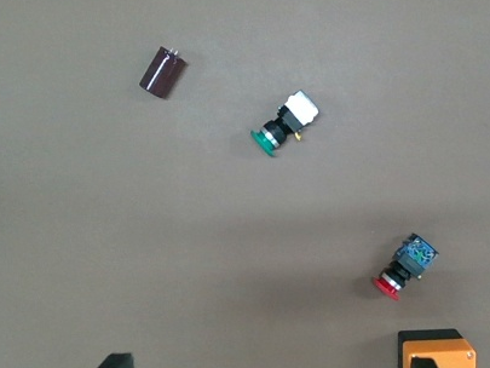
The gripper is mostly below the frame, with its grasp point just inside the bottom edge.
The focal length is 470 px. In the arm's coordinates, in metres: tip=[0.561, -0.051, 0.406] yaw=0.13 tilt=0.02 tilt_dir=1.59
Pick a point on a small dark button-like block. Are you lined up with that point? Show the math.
Small dark button-like block: pixel (167, 64)
Spot straight below the gripper: (293, 213)
Offset right in the image ≈ -0.139 m
Offset up in the image ≈ 0.174 m
Image right, in the arm's axes = (cos(yaw), sin(yaw)) = (cos(0.13), sin(0.13)) = (0.992, 0.130)
Image up, in the arm's axes = (-sin(yaw), cos(yaw)) = (-0.130, 0.992)
Move = offset right × image right + offset up × image up = -0.139 × (0.992, 0.130) + 0.174 × (-0.130, 0.992) = (-0.161, 0.155) m
Goal = tip + move = (0.561, -0.051) + (-0.161, 0.155) = (0.400, 0.104) m
Length of the move = √((-0.161)² + 0.155²) = 0.223 m
Lined up (within 0.02 m)? 0.223 ≥ 0.02, so no
